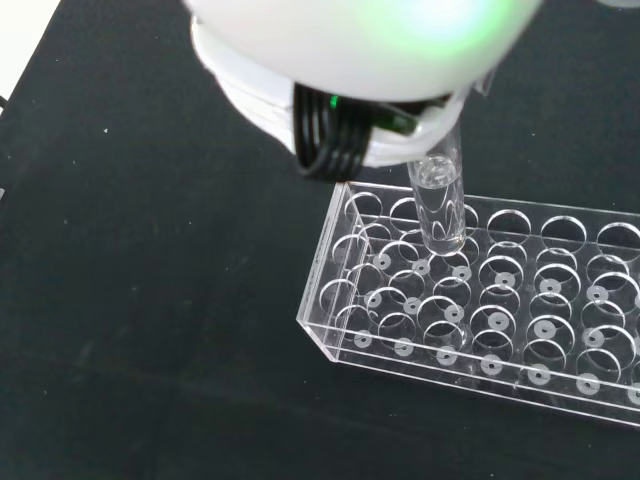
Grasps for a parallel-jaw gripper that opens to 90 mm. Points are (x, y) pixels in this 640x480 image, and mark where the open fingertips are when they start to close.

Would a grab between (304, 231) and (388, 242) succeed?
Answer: Yes

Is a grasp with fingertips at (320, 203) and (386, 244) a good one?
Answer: Yes

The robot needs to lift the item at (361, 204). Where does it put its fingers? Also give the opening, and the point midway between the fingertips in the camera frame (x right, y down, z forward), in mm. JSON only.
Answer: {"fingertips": [[308, 196], [386, 279]], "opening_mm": 70, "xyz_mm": [12, -3, 334]}

